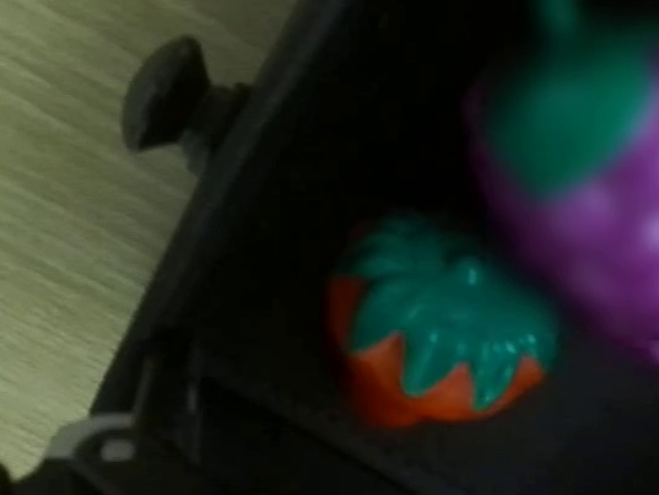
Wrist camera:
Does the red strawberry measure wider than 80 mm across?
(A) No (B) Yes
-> (A) No
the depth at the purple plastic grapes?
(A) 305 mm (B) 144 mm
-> (B) 144 mm
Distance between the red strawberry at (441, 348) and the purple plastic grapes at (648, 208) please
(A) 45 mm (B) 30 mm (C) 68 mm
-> (A) 45 mm
